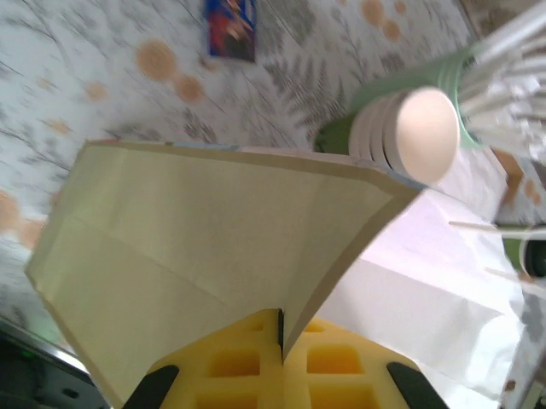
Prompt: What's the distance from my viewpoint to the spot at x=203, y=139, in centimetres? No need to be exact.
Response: approx. 36 cm

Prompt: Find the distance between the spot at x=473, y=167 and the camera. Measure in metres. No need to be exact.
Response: approx. 0.52 m

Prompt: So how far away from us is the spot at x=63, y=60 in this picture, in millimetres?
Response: approx. 300 mm

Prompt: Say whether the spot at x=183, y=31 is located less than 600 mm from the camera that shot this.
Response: yes

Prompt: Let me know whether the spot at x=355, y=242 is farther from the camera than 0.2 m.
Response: no

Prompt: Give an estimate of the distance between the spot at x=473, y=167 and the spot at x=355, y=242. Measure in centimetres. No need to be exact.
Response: approx. 52 cm

